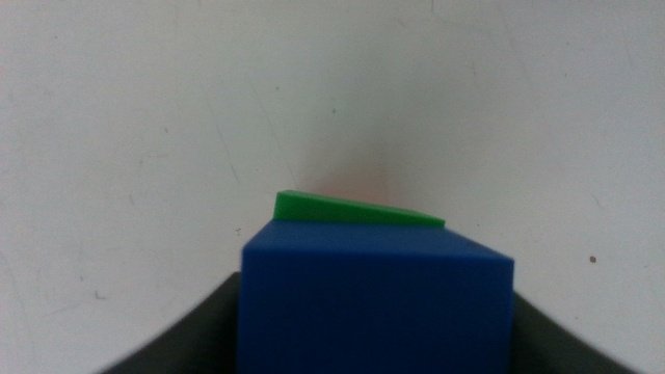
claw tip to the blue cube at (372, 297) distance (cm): 2.7
